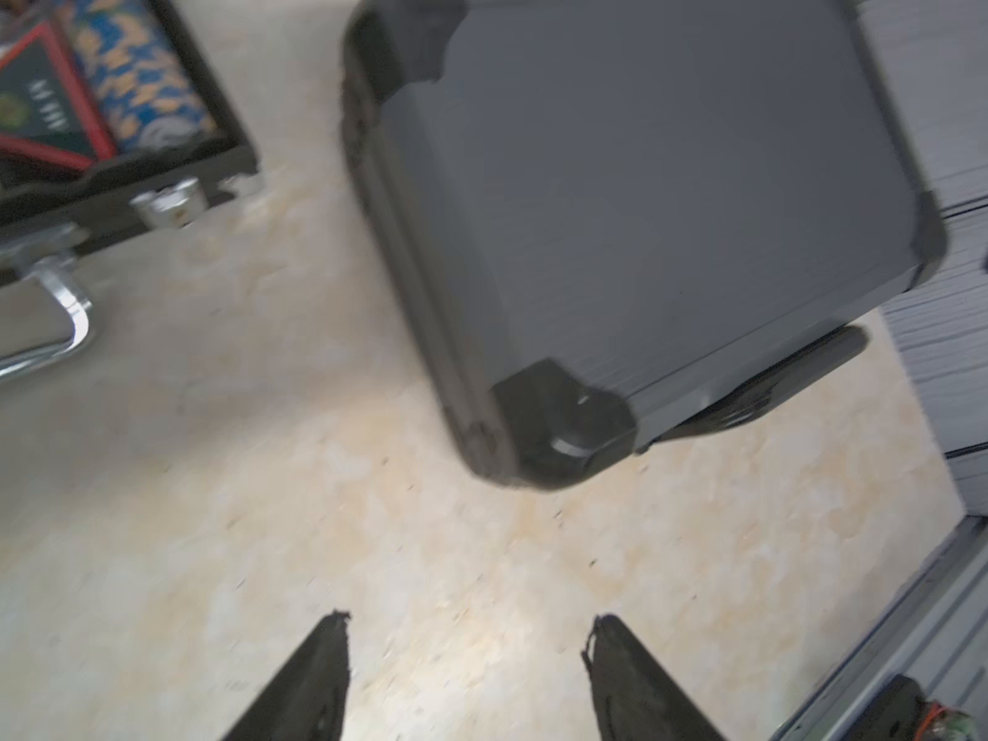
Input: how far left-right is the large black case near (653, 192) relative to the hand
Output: Should be 3.5 inches to the right.
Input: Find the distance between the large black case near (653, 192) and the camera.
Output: 7.2 inches or so.
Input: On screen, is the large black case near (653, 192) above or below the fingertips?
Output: The large black case near (653, 192) appears above the fingertips in the frame.
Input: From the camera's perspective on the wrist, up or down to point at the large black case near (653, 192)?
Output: Up, in its own frame.
